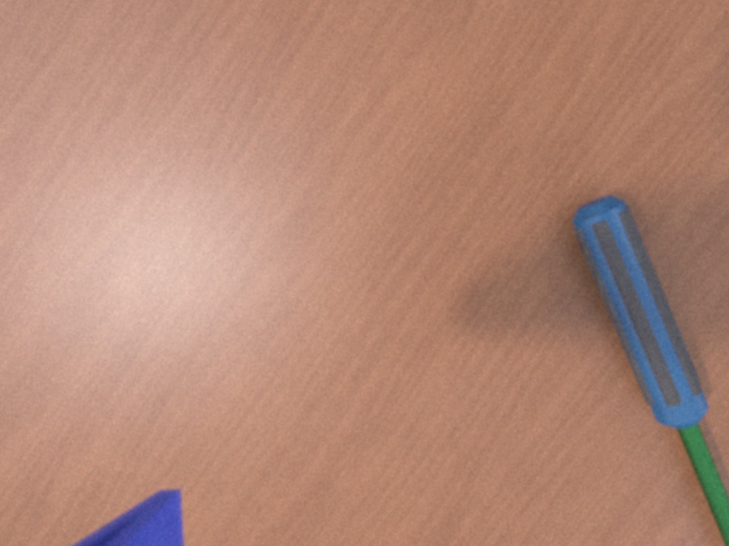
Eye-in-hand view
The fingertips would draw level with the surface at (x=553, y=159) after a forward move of 10.5 cm.
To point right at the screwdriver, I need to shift 6.5 cm to the right and 0.7 cm up.
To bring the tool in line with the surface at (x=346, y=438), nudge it left.
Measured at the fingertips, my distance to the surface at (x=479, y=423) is 11.1 cm.
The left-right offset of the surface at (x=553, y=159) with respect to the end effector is 3.8 cm to the right.
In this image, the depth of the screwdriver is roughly 18.0 cm.
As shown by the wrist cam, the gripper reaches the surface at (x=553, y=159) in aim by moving up.
